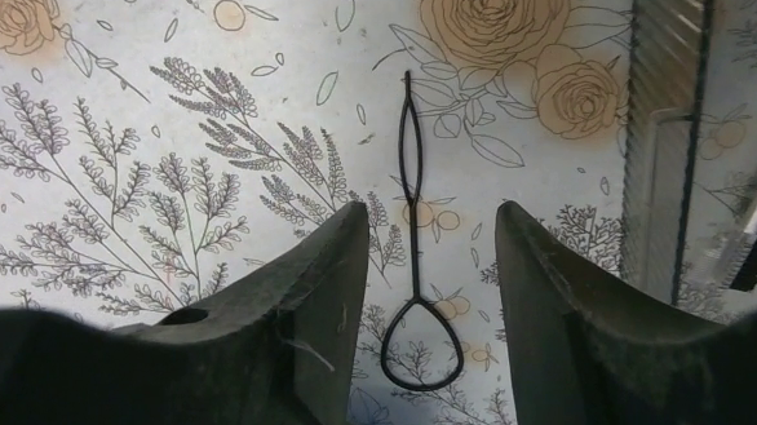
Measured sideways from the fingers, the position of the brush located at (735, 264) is 10.9cm right.
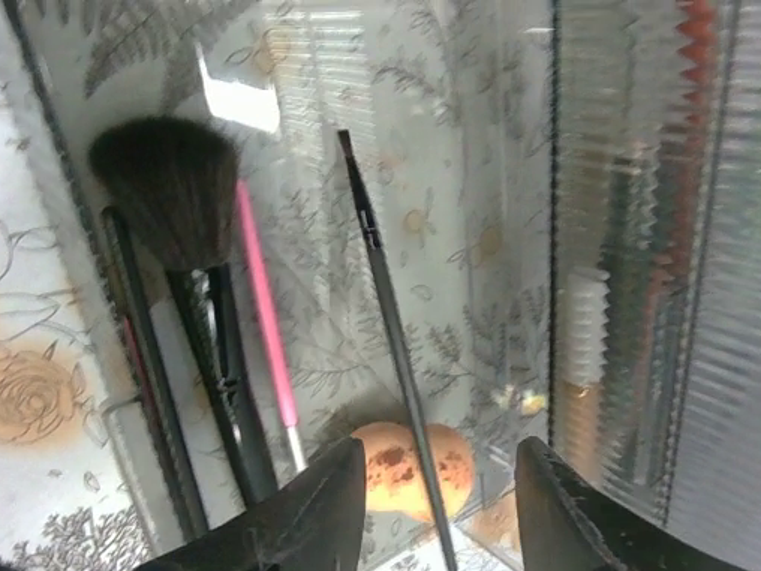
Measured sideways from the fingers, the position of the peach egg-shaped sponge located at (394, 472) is 1.6cm left.
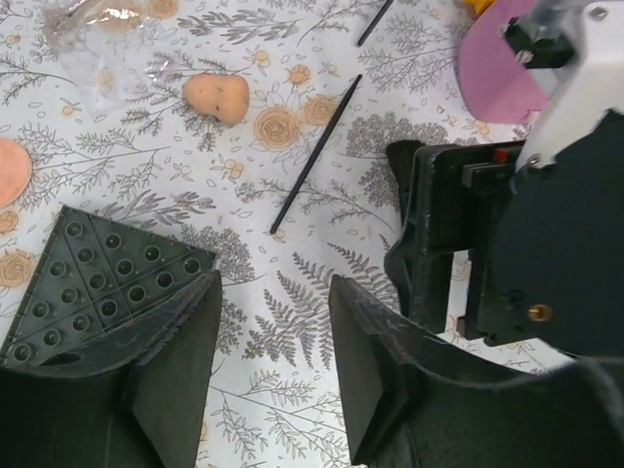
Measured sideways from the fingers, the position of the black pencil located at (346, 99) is 6.0cm right.
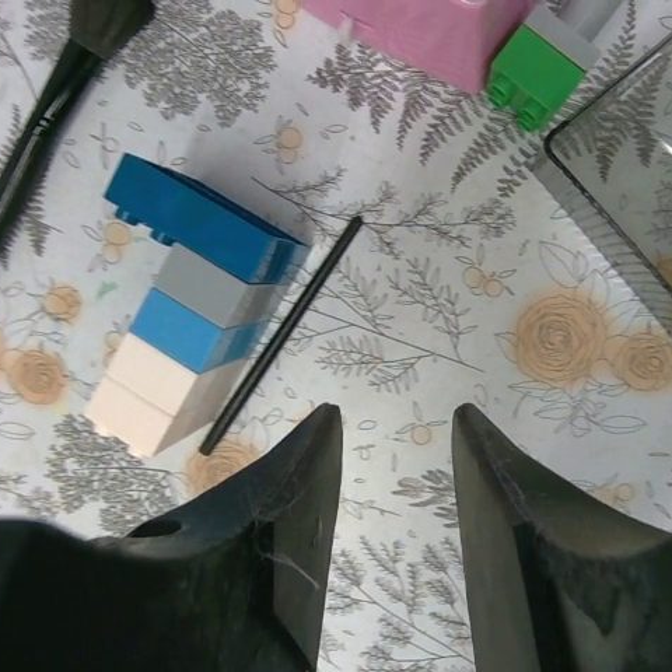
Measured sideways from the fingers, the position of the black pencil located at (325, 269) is 3.3cm left.
